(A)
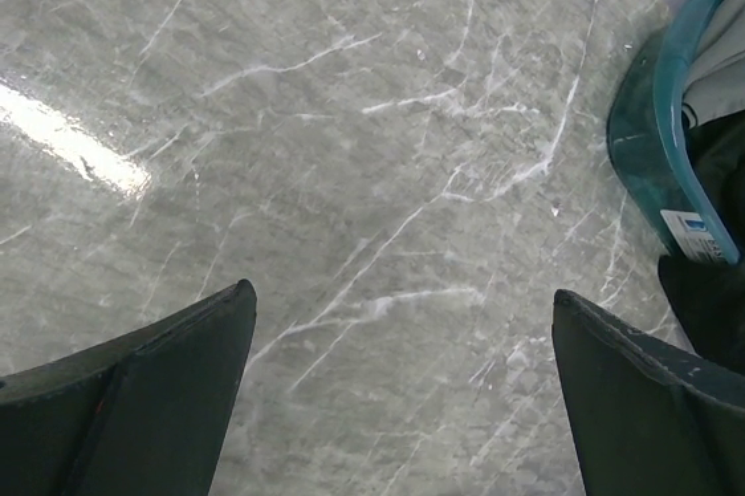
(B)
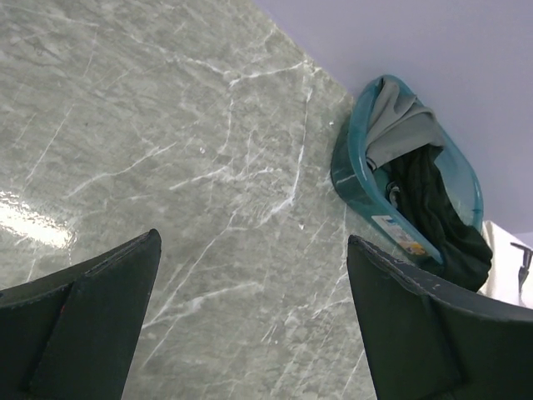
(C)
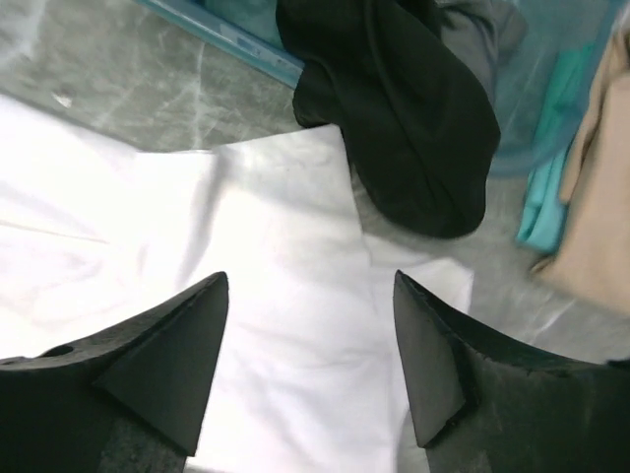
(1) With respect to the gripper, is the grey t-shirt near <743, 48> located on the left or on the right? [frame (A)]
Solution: Right, that's it.
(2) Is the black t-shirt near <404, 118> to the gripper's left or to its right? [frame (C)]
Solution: That's right.
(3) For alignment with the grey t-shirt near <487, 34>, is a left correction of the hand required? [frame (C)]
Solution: no
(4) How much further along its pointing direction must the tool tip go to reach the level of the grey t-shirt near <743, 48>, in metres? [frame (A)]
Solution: Approximately 0.311 m.
